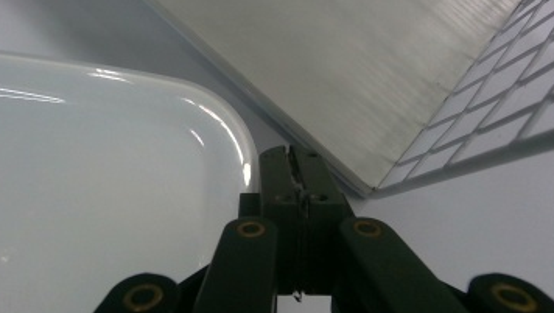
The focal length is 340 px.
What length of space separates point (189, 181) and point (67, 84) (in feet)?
0.246

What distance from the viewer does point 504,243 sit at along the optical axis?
177 mm

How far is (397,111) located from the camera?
0.555 ft

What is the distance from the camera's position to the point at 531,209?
18.4 centimetres

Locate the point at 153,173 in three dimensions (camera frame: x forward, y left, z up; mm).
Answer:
(159, 59, -8)

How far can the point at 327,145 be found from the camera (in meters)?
0.159

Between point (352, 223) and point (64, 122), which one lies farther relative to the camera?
point (64, 122)

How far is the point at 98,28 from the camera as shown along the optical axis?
0.172 metres

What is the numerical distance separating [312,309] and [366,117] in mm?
93

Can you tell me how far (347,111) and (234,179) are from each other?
6.4 cm

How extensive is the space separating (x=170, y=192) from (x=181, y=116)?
1.48 inches

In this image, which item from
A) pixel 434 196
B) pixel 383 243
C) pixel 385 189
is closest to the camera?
pixel 383 243

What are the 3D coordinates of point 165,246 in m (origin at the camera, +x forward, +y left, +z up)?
(0.150, 0.050, -0.041)

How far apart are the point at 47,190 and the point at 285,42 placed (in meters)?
0.131

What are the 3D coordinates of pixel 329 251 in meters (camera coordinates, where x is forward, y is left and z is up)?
(0.080, -0.012, -0.022)

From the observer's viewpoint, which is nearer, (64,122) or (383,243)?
(383,243)

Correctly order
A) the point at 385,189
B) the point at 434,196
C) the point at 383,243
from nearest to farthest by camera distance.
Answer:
1. the point at 383,243
2. the point at 385,189
3. the point at 434,196

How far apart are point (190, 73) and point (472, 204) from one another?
0.161 meters

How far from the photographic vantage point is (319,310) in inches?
6.10

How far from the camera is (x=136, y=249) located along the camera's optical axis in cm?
14.7

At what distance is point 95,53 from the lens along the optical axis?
16.8cm

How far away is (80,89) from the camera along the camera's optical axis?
158 mm

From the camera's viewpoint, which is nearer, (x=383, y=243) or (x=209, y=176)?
(x=383, y=243)
